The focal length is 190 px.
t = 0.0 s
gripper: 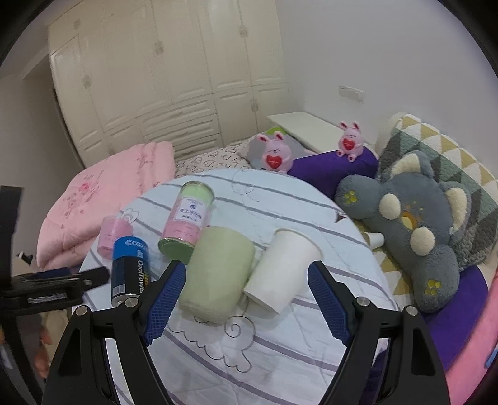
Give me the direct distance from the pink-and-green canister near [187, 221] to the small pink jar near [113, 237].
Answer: 15.2 centimeters.
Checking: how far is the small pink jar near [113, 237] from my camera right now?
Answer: 28.0 centimeters.
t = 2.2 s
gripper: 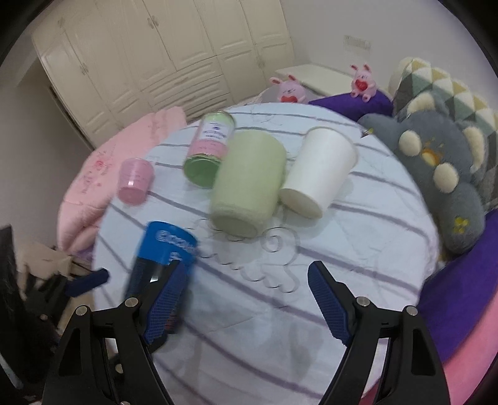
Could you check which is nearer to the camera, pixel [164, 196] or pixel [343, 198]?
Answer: Pixel [343, 198].
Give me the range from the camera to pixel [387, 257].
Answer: 15.1 centimeters.
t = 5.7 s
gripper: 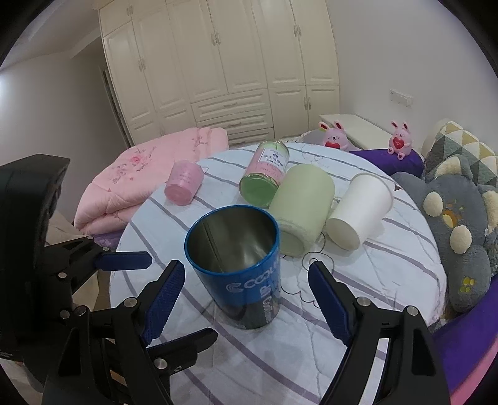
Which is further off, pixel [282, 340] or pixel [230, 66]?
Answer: Pixel [230, 66].
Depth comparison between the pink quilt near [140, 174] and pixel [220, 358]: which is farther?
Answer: The pink quilt near [140, 174].
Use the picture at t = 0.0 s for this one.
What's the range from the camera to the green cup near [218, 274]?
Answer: 19.7 centimeters.
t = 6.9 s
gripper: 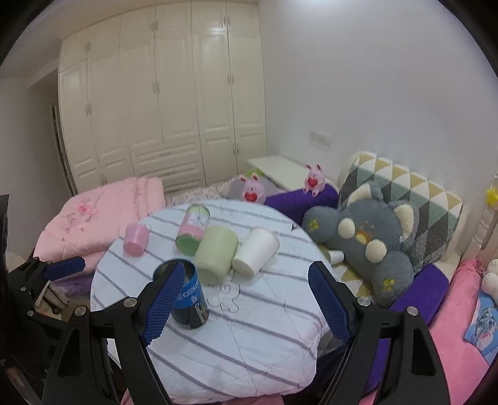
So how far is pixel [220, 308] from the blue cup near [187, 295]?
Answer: 10.0 centimeters.
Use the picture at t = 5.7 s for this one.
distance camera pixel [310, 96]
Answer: 164.2 centimeters.
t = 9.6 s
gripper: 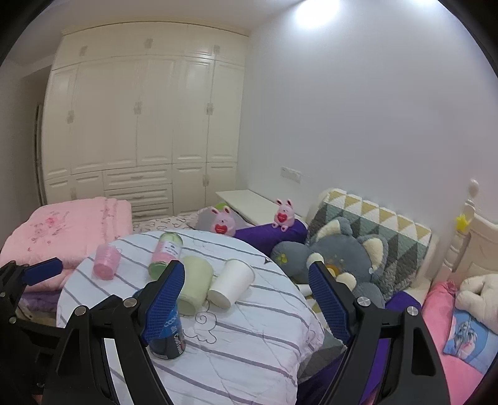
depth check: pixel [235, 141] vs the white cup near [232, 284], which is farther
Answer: Pixel [235, 141].
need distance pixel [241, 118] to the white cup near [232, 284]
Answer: 212.5 centimeters.
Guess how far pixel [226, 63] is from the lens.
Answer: 172.7 centimeters.
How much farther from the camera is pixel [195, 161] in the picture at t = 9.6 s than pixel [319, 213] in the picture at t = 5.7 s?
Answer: 183.5 centimeters.
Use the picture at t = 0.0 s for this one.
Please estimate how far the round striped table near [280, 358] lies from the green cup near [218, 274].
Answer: 12.2 centimeters.
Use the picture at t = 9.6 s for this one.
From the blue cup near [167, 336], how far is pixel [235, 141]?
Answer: 222.6 centimeters.
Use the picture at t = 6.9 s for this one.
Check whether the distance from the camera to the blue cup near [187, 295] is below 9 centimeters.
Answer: No.
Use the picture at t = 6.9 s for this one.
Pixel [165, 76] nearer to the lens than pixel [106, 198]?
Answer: No.
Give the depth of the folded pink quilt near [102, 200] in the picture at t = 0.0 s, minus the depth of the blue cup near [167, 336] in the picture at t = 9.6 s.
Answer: 58.6 centimeters.
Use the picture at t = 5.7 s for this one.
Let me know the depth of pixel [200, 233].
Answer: 14.1 centimeters.
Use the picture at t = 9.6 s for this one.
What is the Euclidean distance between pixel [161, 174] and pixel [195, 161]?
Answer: 41.2 centimeters.
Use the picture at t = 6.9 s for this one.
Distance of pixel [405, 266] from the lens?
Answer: 49.1 centimeters.
